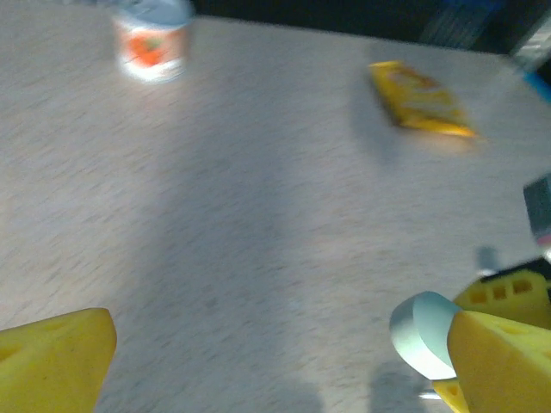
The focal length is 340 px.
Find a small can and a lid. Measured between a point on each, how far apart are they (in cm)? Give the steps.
Small can: at (151, 27), depth: about 32.2 cm
Lid: at (165, 13), depth: about 34.1 cm
Difference in the image plane: about 2.6 cm
Depth difference = 34.1 - 32.2 = 1.9 cm
Straight-line distance = sqrt(difference in the image plane^2 + depth difference^2) = sqrt(2.6^2 + 1.9^2) = 3.2 cm
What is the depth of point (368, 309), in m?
0.281
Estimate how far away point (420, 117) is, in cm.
43.7
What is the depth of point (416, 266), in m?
0.322
